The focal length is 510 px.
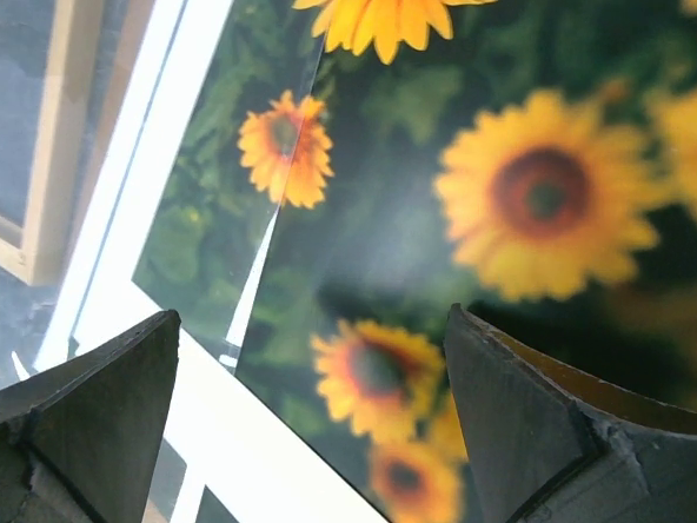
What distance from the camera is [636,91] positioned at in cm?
13.1

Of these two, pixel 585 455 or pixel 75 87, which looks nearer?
pixel 585 455

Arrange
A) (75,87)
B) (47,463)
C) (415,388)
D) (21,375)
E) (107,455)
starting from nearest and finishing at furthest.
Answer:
(47,463), (107,455), (415,388), (75,87), (21,375)

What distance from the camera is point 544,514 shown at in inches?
3.42

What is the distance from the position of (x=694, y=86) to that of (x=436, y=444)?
118 mm

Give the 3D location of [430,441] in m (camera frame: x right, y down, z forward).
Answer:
(0.025, 0.056, 0.161)

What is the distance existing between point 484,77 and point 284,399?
0.13 metres

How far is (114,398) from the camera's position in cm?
9.7

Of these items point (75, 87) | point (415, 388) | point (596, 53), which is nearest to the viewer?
point (596, 53)

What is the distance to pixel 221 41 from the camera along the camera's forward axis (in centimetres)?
19.7

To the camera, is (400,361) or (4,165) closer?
(400,361)

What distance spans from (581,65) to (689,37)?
0.91 inches

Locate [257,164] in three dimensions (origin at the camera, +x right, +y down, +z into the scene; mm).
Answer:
(-35, -37, 191)

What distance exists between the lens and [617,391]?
3.52 inches

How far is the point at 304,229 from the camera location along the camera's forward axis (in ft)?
0.59

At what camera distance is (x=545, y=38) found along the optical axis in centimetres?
14.0

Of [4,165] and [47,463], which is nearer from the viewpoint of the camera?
[47,463]

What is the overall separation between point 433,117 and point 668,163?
0.205ft

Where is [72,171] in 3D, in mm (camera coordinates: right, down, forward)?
(-142, -46, 252)

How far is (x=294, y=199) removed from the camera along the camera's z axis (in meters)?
0.18

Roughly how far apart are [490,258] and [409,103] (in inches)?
2.14

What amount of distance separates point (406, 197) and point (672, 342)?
8.0 cm

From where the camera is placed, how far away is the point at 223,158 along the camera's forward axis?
0.652ft
